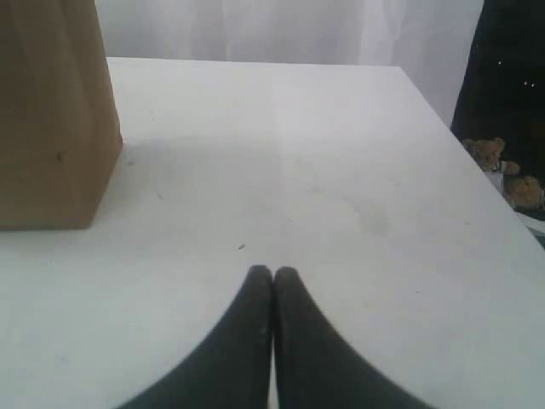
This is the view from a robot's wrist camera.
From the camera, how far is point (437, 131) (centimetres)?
roughly 53.3 centimetres
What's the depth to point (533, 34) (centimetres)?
roughly 149.8 centimetres
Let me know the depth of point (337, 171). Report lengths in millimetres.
roughly 448 millimetres
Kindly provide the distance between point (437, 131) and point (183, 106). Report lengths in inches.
roughly 12.9 inches
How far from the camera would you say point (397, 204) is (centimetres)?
roughly 40.7 centimetres
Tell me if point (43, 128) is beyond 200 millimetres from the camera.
yes
